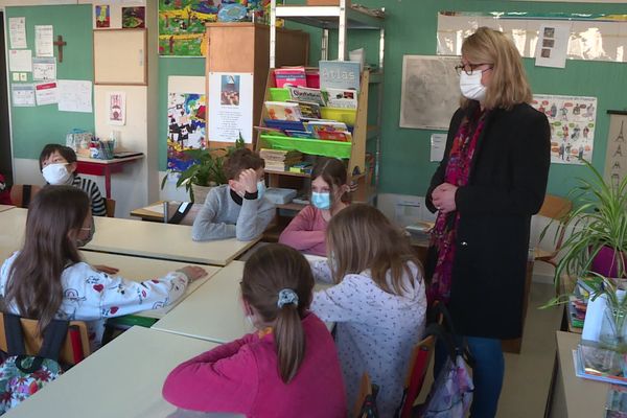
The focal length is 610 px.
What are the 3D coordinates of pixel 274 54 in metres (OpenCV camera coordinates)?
(-0.25, -0.97, 3.80)

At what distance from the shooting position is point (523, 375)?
307 centimetres

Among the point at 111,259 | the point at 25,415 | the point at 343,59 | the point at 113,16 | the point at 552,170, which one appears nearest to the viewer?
the point at 25,415

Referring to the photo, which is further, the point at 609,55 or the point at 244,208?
the point at 609,55

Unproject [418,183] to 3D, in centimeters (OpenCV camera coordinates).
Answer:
(78, -19, 448)

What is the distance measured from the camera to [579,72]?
158 inches

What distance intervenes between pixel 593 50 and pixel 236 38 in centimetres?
234

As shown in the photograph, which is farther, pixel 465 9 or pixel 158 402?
pixel 465 9

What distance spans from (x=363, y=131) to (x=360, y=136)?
52mm

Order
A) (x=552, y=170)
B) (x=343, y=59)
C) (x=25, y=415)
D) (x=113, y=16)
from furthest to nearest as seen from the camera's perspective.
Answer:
(x=113, y=16) > (x=552, y=170) > (x=343, y=59) > (x=25, y=415)

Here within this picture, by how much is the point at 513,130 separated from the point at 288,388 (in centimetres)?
114

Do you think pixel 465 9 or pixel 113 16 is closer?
pixel 465 9

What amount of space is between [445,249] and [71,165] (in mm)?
2291

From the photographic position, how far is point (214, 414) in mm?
1400

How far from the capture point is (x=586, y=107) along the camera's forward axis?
4047 mm

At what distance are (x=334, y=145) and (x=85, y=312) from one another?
2.04 m

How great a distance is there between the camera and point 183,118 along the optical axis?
5.07m

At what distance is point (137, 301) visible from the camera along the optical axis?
193cm

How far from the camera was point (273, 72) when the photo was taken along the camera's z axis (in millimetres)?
3766

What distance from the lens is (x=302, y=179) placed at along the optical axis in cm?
446

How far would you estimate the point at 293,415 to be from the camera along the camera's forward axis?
1301 millimetres

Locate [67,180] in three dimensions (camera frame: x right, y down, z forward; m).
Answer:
(-1.38, -0.16, 3.40)

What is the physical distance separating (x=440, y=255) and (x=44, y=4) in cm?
464
